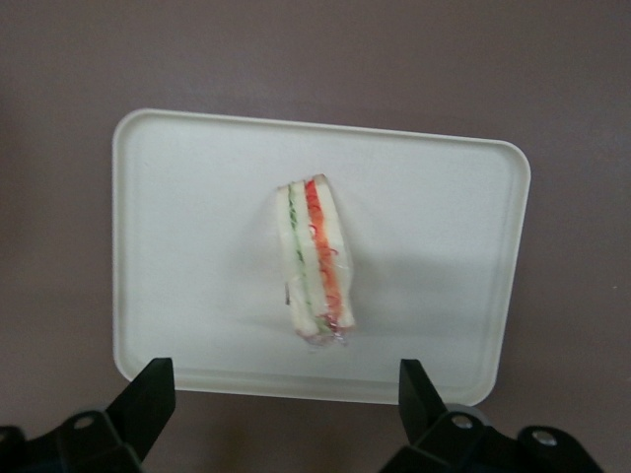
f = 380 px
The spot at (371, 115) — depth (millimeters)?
About 348mm
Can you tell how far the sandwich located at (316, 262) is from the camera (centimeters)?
About 30.2cm
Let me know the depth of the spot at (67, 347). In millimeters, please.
About 382mm
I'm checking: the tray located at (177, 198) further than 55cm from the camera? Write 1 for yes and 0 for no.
0
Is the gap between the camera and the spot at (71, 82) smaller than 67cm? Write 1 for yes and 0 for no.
1
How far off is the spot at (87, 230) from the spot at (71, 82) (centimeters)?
About 13.4cm
